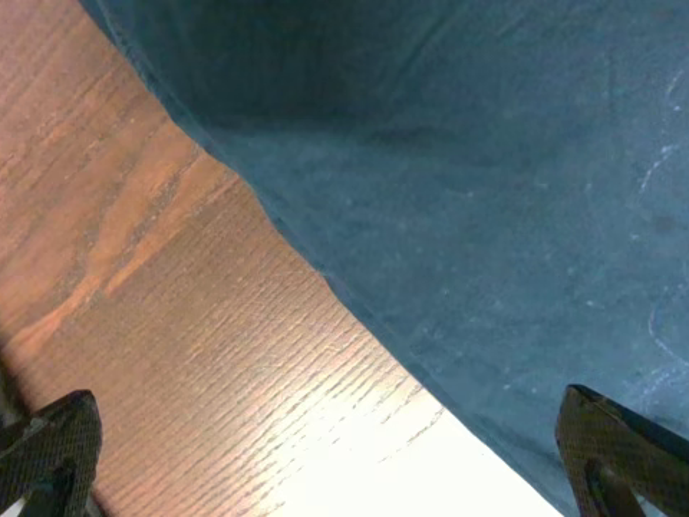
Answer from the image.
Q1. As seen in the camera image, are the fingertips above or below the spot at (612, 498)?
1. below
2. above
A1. 2

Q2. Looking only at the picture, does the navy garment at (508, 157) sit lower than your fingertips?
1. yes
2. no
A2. 2

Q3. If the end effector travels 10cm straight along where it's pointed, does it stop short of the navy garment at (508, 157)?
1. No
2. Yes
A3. 2

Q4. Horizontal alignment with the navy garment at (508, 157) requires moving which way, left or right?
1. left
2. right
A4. 2

